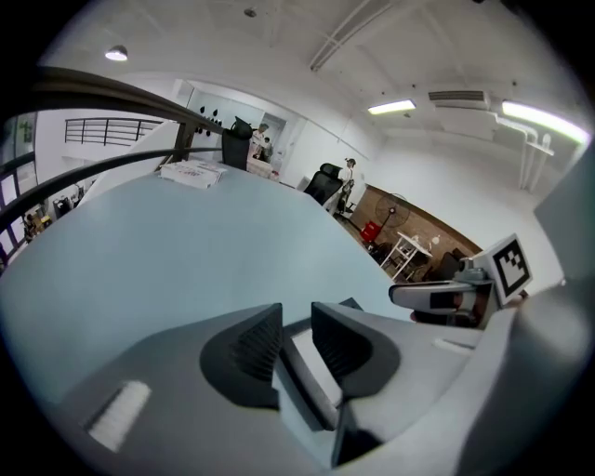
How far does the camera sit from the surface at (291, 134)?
About 3.788 m.

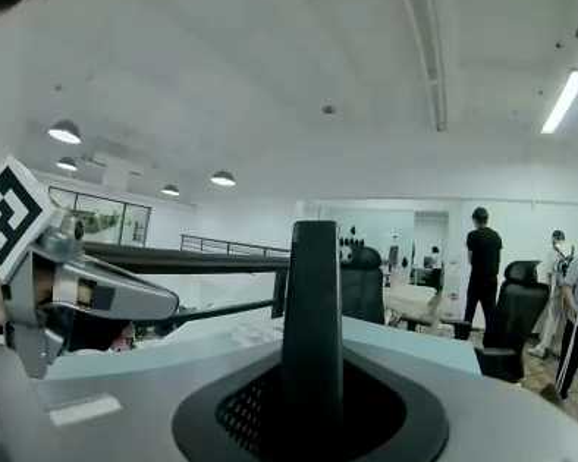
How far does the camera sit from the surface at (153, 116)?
About 4.110 m.

